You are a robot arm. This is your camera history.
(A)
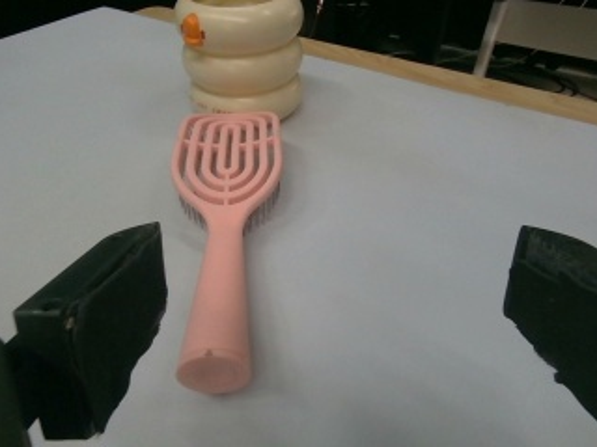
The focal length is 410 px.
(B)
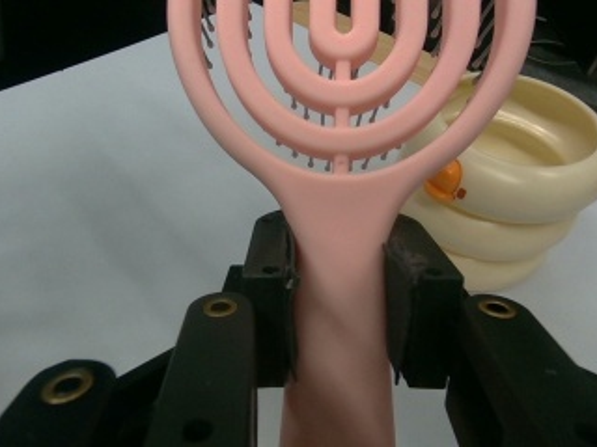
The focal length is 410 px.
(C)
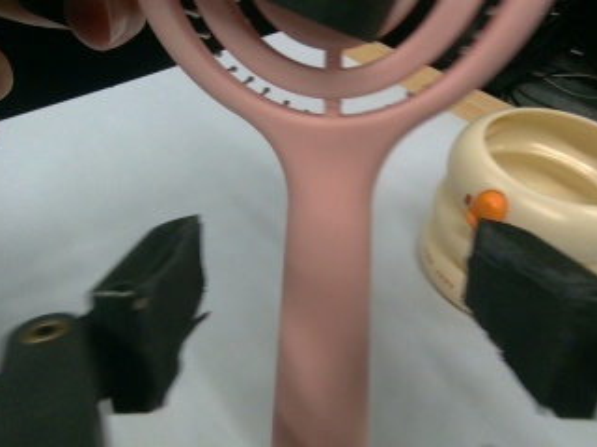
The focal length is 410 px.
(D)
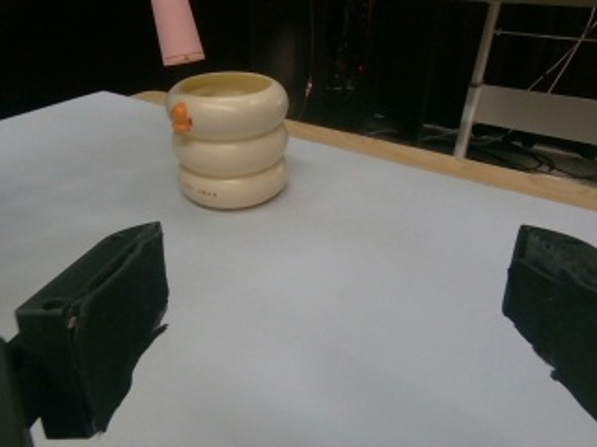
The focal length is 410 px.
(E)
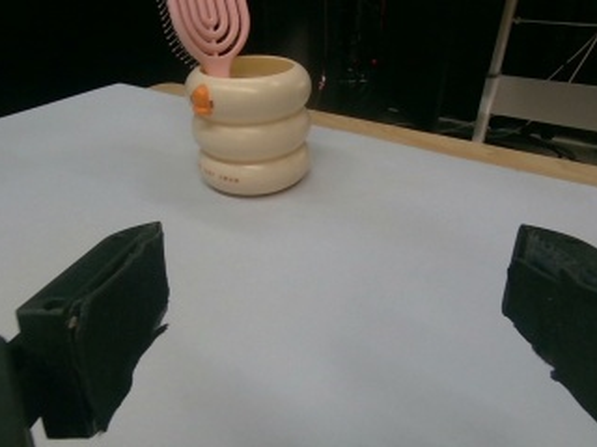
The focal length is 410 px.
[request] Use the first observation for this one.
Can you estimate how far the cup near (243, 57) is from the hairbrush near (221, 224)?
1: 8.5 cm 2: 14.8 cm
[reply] 2
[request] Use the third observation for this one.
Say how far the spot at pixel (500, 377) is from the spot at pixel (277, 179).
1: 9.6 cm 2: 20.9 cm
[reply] 2
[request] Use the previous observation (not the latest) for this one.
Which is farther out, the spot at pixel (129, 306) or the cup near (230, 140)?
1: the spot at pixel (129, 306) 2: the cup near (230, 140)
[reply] 2
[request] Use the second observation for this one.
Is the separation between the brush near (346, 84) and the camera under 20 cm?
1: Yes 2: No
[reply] 1
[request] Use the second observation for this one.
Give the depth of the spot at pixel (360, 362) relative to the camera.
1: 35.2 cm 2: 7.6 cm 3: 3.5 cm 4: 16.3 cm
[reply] 2
